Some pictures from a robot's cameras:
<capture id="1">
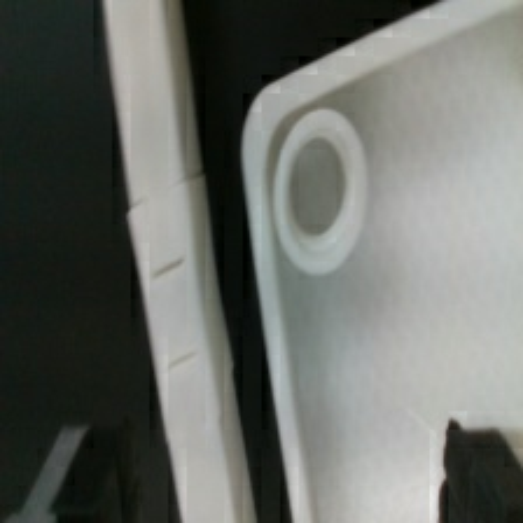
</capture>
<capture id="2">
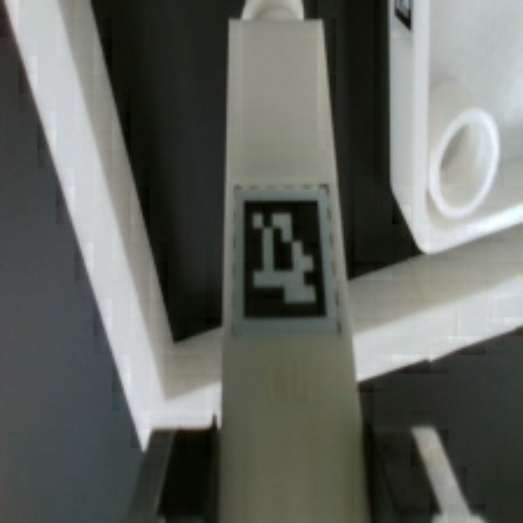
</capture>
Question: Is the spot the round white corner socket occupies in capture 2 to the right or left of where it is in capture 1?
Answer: right

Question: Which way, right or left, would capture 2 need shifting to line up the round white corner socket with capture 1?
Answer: left

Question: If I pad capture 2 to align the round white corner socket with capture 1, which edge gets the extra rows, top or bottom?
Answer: top

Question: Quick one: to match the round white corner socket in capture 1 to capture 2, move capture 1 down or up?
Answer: up

